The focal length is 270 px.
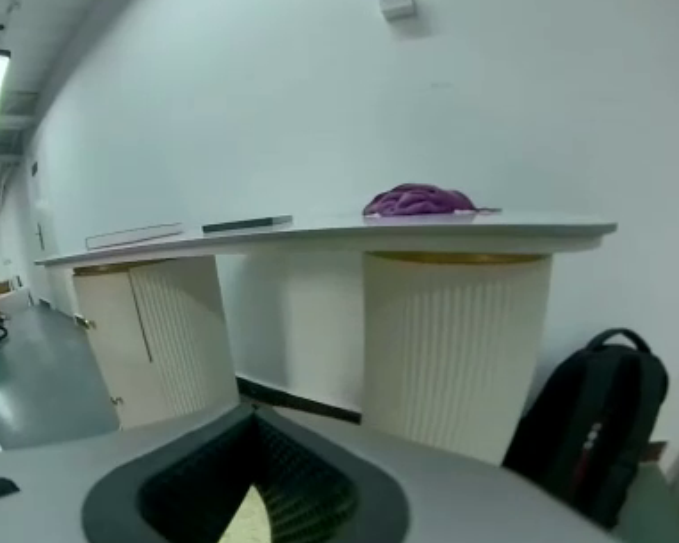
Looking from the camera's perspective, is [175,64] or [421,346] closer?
[421,346]

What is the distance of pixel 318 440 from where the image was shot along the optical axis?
0.267ft

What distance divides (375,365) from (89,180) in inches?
76.74

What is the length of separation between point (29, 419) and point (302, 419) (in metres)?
1.72

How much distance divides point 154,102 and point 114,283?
0.99 m

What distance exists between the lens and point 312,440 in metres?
0.08

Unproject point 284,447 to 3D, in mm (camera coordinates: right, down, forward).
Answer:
(-16, 62, 82)

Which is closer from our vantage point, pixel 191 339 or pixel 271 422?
pixel 271 422

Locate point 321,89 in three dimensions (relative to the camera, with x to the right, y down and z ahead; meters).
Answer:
(-0.024, -0.521, 0.704)

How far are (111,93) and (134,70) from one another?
0.27 meters

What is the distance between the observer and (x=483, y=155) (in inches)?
24.83

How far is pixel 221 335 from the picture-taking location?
66.5 cm

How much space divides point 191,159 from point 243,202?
1.026 feet

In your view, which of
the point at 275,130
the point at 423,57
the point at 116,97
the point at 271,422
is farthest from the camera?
the point at 116,97

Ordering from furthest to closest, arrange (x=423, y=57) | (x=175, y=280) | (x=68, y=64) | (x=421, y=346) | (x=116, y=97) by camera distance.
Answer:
(x=68, y=64) > (x=116, y=97) > (x=423, y=57) > (x=175, y=280) > (x=421, y=346)

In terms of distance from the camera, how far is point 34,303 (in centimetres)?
248.0

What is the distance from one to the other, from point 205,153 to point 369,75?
0.63 meters

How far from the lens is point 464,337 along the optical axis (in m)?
0.31

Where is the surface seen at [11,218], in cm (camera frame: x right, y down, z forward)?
(-552.5, -105.1, 239.5)

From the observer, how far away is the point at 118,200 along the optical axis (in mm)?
1118

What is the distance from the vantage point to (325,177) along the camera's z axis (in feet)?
2.51

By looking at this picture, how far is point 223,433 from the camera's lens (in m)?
0.08

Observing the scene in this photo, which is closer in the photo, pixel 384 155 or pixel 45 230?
pixel 384 155
